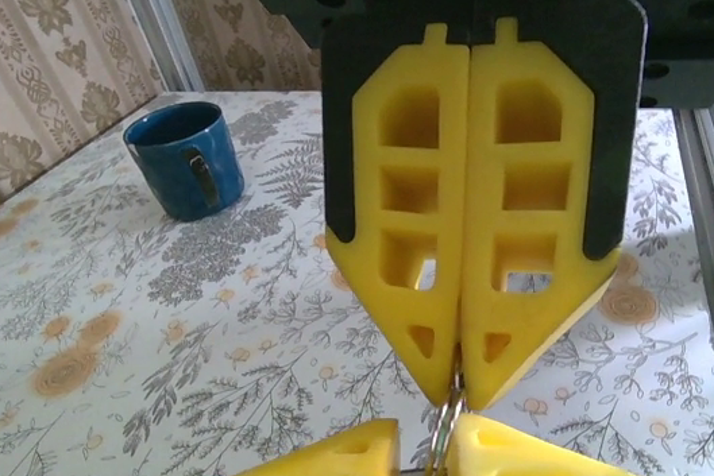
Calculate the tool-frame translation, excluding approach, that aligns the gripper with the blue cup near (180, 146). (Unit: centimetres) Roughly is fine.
20 centimetres left and 4 centimetres down
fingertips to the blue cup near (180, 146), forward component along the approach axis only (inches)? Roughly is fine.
15 inches
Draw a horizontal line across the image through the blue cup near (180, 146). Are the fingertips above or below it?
below
